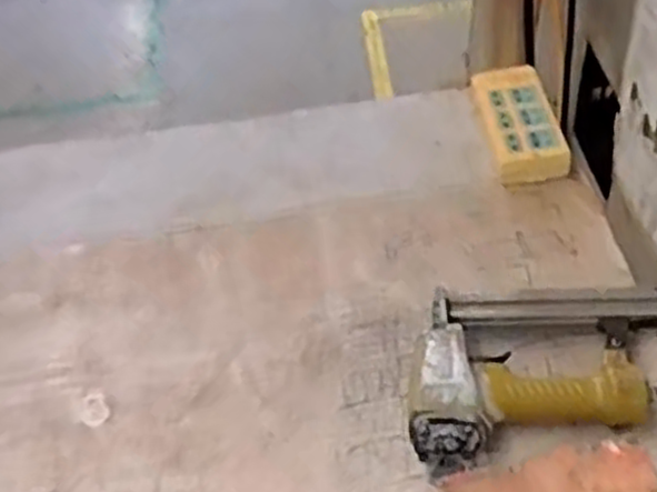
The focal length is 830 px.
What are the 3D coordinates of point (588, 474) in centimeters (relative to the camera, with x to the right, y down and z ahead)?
(21.1, 18.5, 64.1)

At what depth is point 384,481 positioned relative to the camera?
673 mm

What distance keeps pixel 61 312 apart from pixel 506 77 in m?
0.55

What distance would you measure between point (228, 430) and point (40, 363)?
0.20 metres

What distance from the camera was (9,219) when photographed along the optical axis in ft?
3.13

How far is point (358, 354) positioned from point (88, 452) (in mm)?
248

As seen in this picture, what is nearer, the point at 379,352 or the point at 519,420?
the point at 519,420

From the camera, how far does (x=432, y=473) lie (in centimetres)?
67.0

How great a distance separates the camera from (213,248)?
0.89 m

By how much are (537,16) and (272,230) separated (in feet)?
2.19

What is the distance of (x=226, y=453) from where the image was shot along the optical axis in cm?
71.3

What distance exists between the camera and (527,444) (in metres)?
0.67

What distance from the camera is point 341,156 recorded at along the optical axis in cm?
97.1

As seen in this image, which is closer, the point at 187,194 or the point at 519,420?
the point at 519,420

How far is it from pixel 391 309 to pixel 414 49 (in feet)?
6.51

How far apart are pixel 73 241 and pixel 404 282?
1.135 feet

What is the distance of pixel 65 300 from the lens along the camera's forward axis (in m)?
0.86

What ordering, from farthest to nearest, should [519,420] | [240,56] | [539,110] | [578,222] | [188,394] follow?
1. [240,56]
2. [539,110]
3. [578,222]
4. [188,394]
5. [519,420]

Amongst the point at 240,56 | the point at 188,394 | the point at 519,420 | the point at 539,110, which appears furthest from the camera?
the point at 240,56

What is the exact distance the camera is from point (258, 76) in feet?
6.96

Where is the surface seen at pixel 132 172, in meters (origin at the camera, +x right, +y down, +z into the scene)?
(-0.209, -0.077, 0.958)

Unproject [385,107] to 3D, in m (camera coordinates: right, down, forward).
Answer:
(0.073, -0.169, 1.043)

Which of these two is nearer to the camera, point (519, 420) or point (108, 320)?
point (519, 420)
